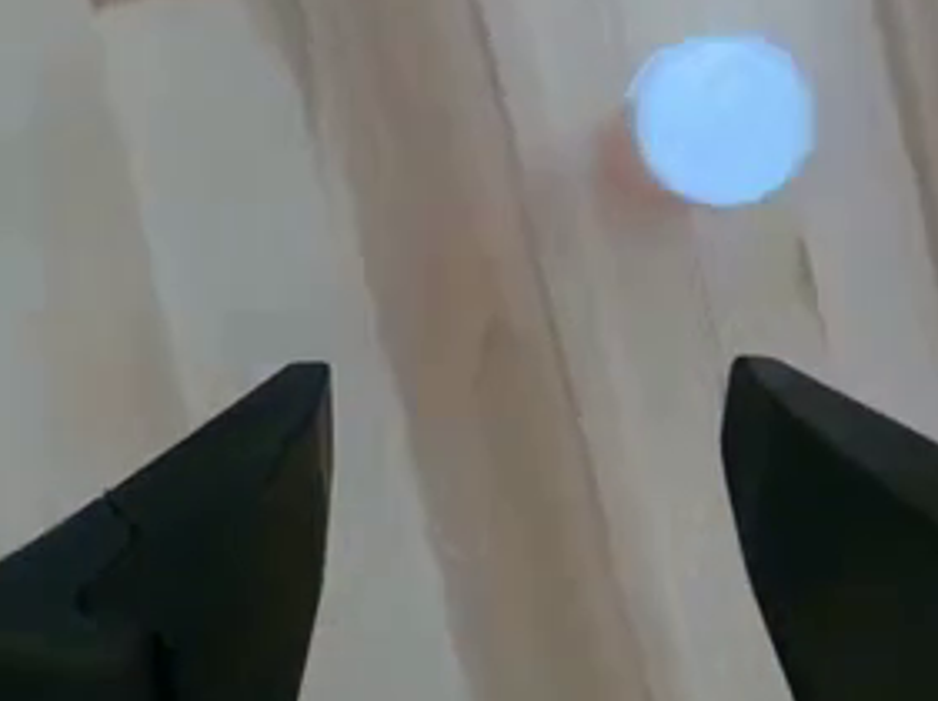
The pale round cap at pixel (726, 128) width? Answer in a sentence.
In reality, the pale round cap at pixel (726, 128) is 1.0 inches wide.
Compute the depth of the pale round cap at pixel (726, 128) in camera coordinates. Answer in a sentence.
Seen from the camera, the pale round cap at pixel (726, 128) lies at a depth of 6.2 inches.
